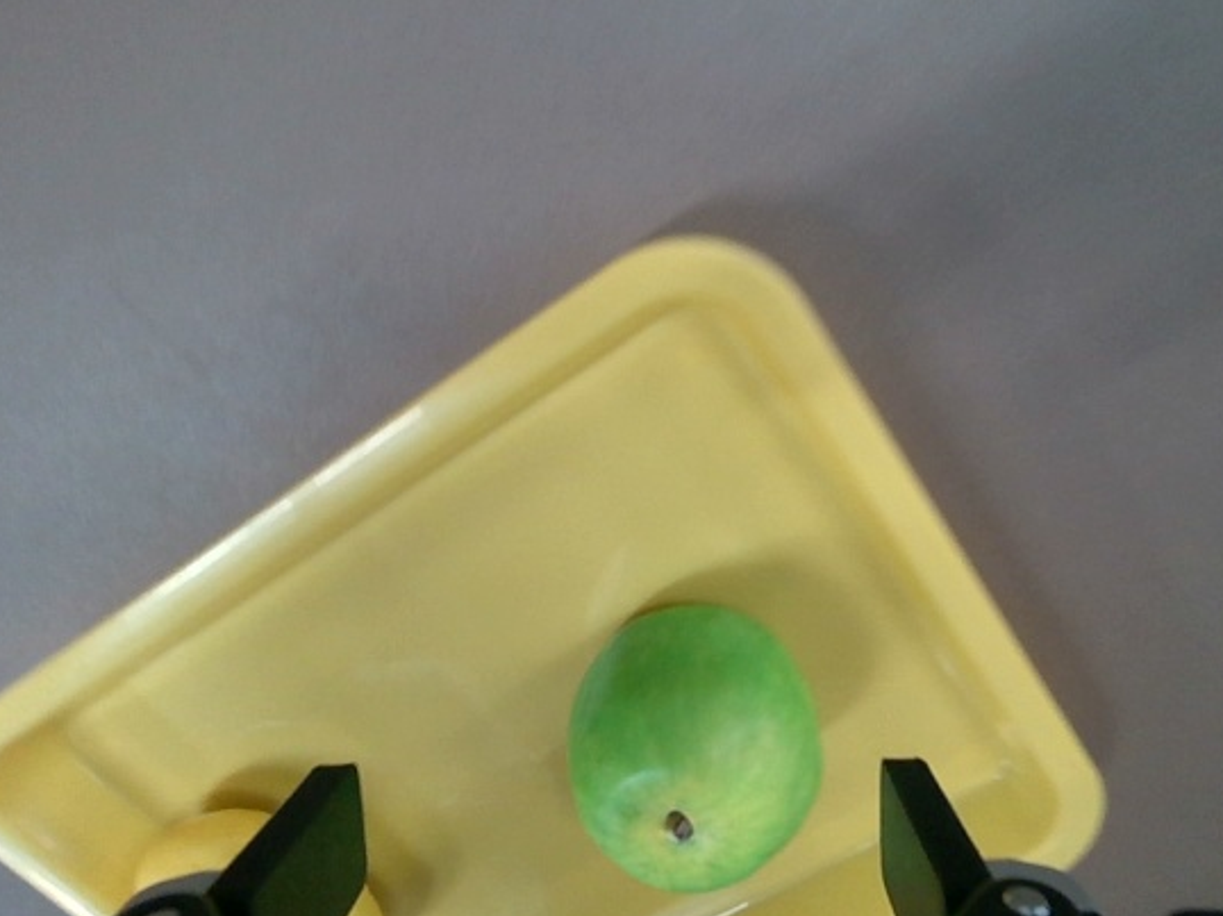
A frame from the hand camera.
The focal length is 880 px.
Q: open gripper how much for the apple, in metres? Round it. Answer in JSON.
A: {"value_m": 0.08}
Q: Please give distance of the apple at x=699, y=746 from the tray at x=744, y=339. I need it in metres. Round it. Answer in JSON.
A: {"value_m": 0.12}
